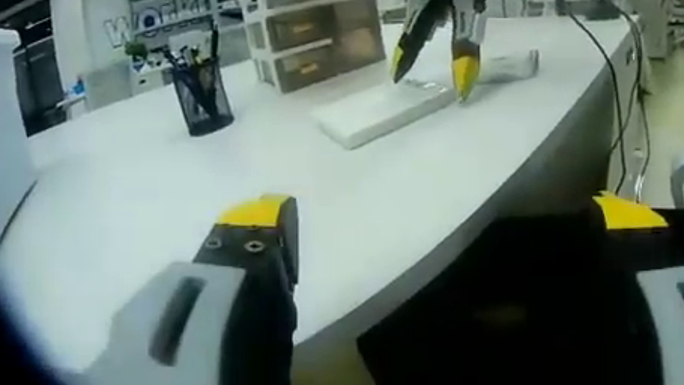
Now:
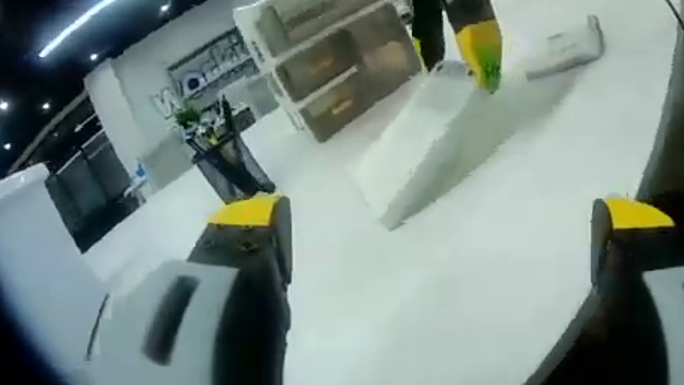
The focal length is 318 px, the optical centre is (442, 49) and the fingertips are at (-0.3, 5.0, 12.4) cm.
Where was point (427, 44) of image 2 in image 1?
[407, 54]
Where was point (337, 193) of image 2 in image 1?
[300, 128]
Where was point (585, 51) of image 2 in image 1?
[519, 73]
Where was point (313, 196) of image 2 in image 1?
[276, 128]
